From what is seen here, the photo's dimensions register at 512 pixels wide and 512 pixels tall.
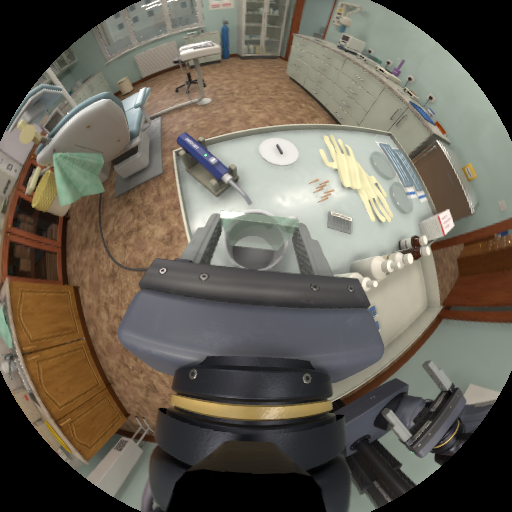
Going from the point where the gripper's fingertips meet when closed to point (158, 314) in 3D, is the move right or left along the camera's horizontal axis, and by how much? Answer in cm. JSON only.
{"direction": "left", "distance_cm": 3.8}

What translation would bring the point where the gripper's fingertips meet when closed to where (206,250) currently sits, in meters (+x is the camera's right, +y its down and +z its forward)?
(-0.036, 0.025, -0.051)

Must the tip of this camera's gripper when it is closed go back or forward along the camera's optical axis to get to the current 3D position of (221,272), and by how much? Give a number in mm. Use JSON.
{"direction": "back", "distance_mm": 86}

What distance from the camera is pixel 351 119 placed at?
1.110 m

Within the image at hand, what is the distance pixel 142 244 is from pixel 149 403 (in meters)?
1.412

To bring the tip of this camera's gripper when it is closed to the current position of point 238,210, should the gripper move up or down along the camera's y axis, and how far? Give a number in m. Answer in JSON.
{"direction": "up", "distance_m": 0.053}

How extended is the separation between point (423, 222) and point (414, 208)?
5.7 centimetres

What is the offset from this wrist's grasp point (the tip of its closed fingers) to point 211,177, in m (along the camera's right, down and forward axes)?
(-0.087, -0.121, 0.129)

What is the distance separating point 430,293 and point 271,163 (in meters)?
0.706

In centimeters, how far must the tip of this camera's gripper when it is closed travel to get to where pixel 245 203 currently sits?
15.4

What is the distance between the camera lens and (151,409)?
85.6 cm

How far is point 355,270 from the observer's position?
267mm

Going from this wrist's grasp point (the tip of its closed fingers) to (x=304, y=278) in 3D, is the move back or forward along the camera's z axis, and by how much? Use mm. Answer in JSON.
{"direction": "back", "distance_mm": 83}

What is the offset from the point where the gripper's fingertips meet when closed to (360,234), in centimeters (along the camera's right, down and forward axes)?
(21.5, -1.6, 14.1)

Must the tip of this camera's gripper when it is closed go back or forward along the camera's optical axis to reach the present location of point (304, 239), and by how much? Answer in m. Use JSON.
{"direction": "back", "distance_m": 0.029}

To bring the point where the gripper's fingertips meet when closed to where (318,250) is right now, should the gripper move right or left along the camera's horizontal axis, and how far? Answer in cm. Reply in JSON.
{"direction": "right", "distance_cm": 4.5}

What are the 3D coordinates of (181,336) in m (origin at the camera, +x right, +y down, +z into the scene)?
(-0.025, 0.027, 0.048)

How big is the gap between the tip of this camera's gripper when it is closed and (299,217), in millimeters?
164

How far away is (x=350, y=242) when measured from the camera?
0.299 m

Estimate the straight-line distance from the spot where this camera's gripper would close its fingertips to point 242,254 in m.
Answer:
0.122
